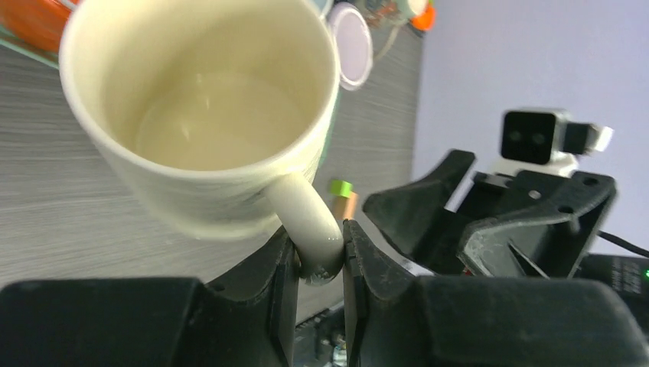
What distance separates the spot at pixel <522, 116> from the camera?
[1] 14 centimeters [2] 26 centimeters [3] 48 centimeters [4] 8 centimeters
[2]
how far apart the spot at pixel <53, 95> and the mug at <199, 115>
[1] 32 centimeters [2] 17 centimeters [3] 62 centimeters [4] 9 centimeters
[2]
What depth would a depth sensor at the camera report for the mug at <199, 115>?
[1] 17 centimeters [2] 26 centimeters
[1]
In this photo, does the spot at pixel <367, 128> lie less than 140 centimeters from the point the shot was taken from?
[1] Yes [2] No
[1]
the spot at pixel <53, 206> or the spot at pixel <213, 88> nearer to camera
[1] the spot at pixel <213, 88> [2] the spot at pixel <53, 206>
[1]
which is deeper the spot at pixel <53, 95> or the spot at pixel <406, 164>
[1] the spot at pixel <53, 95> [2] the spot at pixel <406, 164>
[2]
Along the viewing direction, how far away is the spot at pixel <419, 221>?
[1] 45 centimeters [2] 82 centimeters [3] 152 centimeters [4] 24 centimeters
[4]
